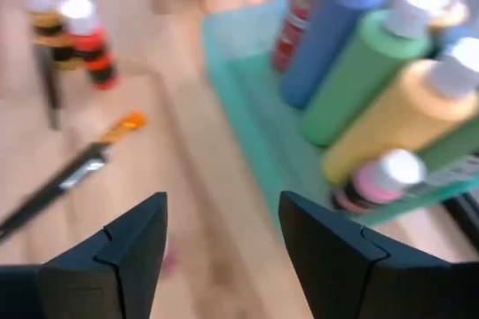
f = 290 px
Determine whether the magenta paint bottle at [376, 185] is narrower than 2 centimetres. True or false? False.
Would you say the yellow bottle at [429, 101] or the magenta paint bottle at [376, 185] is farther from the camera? The magenta paint bottle.
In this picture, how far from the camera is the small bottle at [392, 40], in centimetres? 19.4 centimetres.
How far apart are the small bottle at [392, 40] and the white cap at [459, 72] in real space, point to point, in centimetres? 4.8 centimetres.
